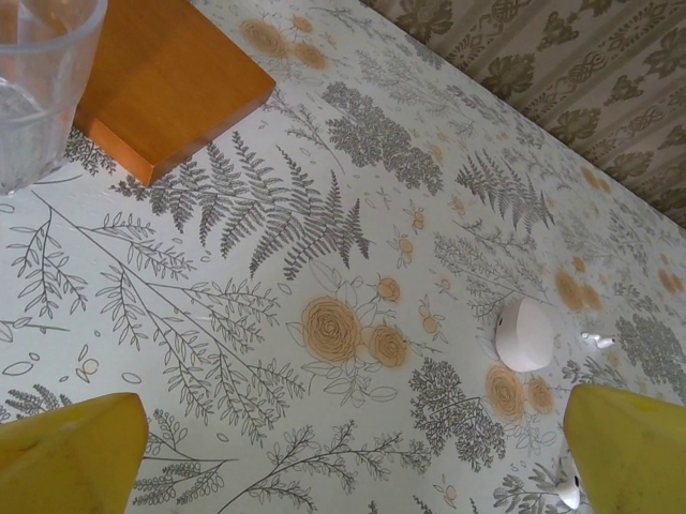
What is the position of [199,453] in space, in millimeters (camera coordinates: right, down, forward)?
(-64, 85, 179)

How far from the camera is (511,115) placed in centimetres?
54.1

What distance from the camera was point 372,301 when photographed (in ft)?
0.890

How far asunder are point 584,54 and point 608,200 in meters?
0.211

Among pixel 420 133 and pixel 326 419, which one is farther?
pixel 420 133

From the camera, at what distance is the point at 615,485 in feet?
0.259

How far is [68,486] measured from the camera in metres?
0.070

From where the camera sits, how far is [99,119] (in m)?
0.204

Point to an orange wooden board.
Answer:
(172, 75)

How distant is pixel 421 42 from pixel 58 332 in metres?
0.490

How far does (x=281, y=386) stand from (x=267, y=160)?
14.5 cm

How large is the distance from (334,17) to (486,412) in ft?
1.236

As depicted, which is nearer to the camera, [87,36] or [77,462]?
[77,462]

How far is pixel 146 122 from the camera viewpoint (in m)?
0.218

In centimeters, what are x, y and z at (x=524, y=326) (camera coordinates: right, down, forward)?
(13.2, 5.1, 30.8)

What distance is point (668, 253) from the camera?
0.649 meters

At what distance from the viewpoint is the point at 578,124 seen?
59.5 cm

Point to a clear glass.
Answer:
(38,75)

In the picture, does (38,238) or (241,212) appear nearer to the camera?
(38,238)
